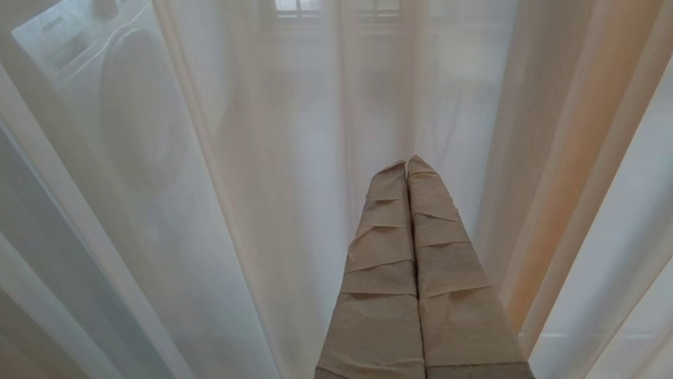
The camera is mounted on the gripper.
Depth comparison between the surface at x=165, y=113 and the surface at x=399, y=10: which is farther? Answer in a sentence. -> The more distant is the surface at x=165, y=113.
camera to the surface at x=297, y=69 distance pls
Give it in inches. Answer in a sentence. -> It's about 22.0 in away.
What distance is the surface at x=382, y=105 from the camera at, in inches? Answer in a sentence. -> It's roughly 22.4 in from the lens.
